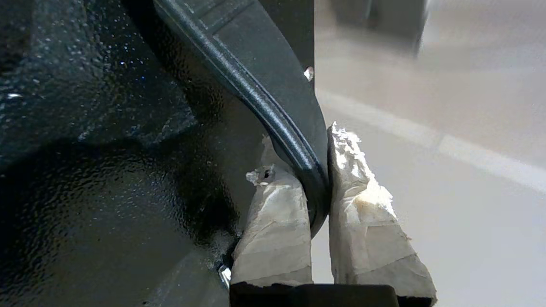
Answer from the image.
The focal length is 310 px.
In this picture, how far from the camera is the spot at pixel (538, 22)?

20.8 centimeters

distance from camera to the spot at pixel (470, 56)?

26.1 centimeters

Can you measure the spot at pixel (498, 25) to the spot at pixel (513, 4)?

2.1 centimeters

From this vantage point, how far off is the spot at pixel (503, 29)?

22.4 centimeters

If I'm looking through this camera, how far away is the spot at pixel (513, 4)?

20.3 centimeters

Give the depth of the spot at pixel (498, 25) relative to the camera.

22.3 centimeters

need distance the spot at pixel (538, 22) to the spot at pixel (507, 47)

3.0 centimeters

